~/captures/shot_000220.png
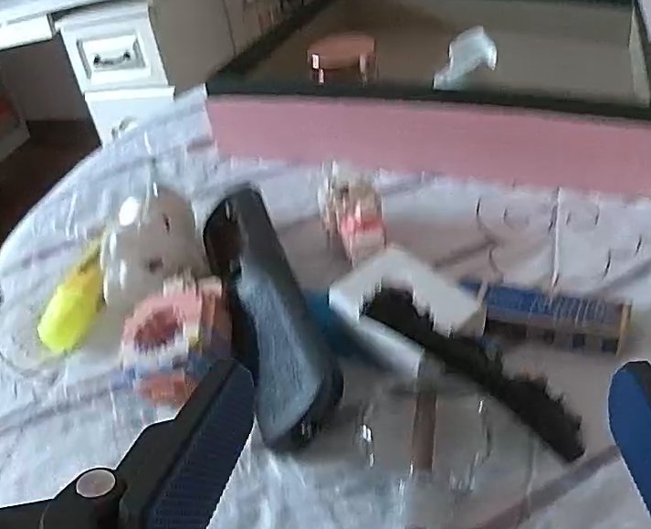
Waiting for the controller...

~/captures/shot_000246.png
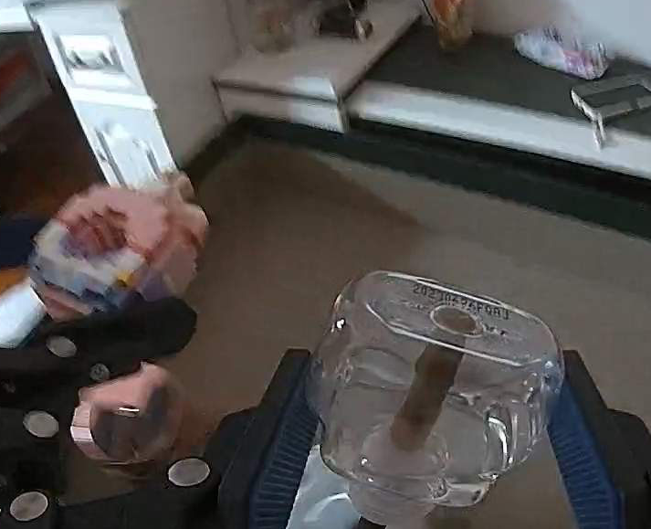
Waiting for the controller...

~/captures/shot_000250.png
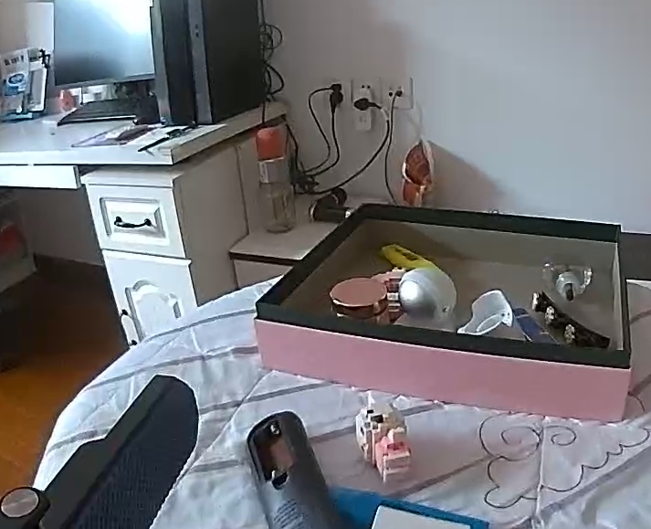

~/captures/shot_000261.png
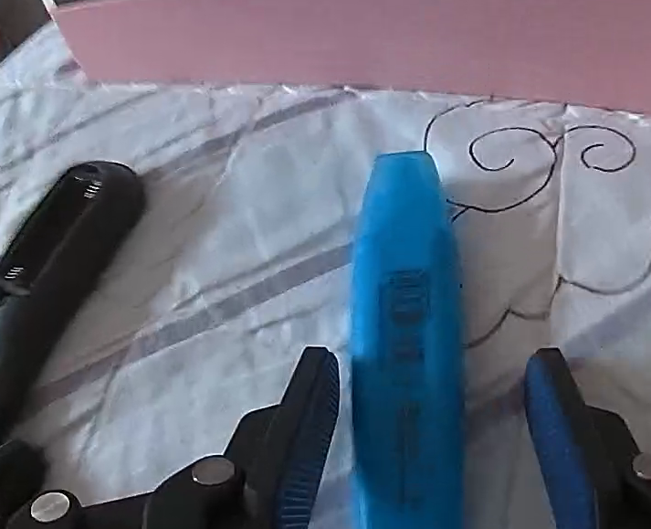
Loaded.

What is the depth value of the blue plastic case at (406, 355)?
11.5cm.
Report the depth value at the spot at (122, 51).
22.9cm.
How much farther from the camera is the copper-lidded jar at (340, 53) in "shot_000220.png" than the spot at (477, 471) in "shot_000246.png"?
24.4cm.
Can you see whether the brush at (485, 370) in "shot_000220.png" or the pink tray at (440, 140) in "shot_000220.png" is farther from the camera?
The pink tray.
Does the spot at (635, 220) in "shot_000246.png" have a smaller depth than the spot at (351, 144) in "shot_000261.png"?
Nope.
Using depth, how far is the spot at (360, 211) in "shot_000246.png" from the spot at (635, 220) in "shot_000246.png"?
15.1cm.
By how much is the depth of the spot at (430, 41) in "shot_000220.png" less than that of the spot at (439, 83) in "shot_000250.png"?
91.7cm.
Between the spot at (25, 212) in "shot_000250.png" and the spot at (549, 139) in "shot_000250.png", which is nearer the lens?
The spot at (549, 139) in "shot_000250.png".
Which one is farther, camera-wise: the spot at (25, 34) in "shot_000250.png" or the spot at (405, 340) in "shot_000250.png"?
The spot at (25, 34) in "shot_000250.png".
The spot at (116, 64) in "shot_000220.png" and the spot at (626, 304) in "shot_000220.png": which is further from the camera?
The spot at (116, 64) in "shot_000220.png".
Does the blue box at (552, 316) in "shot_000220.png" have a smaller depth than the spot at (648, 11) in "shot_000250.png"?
Yep.
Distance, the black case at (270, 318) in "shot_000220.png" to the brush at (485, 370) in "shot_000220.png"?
8.9cm.
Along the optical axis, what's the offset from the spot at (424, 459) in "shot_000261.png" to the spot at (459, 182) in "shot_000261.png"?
5.2cm.
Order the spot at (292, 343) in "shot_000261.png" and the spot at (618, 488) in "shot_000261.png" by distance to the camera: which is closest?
The spot at (618, 488) in "shot_000261.png".
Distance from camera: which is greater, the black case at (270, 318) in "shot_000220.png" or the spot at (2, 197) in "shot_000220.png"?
The spot at (2, 197) in "shot_000220.png".
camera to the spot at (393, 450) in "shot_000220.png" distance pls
19.8cm.
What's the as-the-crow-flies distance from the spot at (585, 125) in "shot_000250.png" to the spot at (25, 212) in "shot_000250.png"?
229.0cm.
